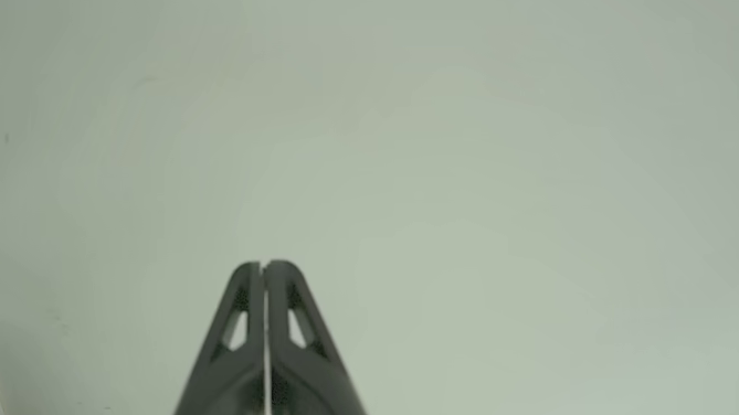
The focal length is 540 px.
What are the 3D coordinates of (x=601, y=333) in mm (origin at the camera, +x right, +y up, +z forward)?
(341, -192, 877)

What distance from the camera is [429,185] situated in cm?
71.3

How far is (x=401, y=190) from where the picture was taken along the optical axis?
0.71 meters

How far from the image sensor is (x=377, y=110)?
25.70 inches

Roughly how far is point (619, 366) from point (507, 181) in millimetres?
402

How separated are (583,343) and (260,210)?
540 millimetres

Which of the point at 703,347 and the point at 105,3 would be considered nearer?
the point at 105,3

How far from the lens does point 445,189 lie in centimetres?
72.0

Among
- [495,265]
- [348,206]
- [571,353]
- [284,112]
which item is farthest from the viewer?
[571,353]

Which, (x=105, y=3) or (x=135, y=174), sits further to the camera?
(x=135, y=174)

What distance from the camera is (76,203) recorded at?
0.64 meters

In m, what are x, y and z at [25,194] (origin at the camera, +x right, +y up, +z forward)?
(-0.441, 0.019, 0.621)

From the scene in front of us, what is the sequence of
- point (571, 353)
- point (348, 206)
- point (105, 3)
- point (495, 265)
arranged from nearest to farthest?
point (105, 3) < point (348, 206) < point (495, 265) < point (571, 353)

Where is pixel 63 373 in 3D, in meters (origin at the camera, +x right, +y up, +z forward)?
(-0.487, -0.269, 0.771)

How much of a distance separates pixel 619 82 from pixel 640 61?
2.9 cm

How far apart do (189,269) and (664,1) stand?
63.9cm

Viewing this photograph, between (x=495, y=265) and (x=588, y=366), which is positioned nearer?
(x=495, y=265)

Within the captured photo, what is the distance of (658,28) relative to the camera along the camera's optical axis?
662 millimetres

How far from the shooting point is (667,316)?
34.41 inches

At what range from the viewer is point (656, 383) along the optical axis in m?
0.94

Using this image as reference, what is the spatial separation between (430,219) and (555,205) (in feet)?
0.52

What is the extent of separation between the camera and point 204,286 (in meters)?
0.73

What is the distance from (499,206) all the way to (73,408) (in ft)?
2.44
